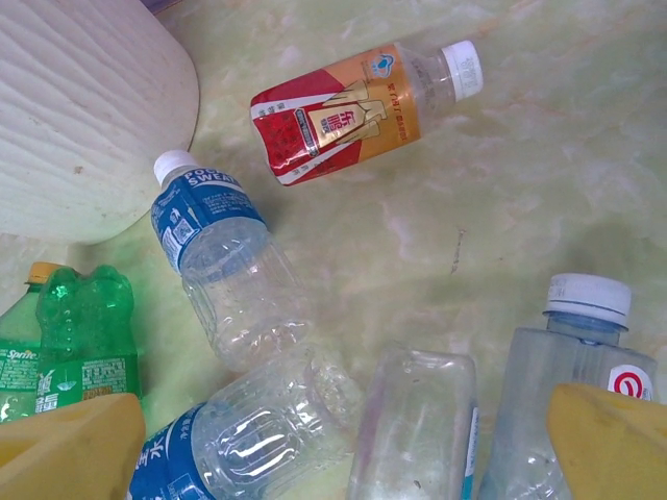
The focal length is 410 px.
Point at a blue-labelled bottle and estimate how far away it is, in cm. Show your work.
Location: (244, 291)
Opposite edges: (181, 274), (266, 231)
Apparent size = sqrt((266 - 181)^2 + (274 - 231)^2) = 95 px
Real size ≈ 5.6 cm
Distance from the camera = focal length * real size / apparent size = 410 * 5.6 / 95 = 24.2 cm
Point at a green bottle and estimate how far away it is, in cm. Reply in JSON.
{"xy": [84, 311], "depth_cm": 27.2}
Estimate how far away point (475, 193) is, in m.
0.242
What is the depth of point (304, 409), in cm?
19.3
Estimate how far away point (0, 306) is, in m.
0.386
